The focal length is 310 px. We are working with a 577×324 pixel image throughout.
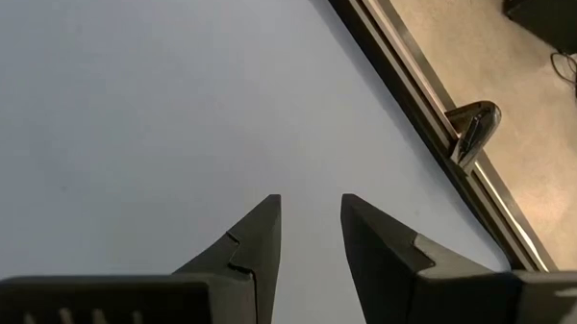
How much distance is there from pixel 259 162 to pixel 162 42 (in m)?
0.107

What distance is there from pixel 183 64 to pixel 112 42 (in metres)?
0.045

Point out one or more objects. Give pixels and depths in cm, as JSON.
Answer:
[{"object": "thin metal rail", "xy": [396, 68], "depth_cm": 27.0}]

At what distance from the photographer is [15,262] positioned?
0.545ft

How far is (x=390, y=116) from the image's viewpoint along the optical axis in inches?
10.92

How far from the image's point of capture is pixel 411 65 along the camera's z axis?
276 millimetres

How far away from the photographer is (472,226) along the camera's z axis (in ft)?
0.945

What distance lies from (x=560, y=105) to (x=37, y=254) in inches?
100.86

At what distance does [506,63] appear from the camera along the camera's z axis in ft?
5.898

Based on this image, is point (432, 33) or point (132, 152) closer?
point (132, 152)

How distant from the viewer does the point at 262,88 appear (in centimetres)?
23.7

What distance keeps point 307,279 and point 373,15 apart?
223 millimetres

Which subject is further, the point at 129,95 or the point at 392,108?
the point at 392,108

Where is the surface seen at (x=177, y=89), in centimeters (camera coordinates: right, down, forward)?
(-7.6, -4.9, 21.4)

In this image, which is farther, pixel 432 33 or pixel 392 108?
pixel 432 33

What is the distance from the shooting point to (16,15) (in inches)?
7.35

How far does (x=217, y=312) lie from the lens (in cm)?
3.5

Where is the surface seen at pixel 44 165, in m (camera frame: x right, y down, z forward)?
(-0.140, 0.002, 0.178)
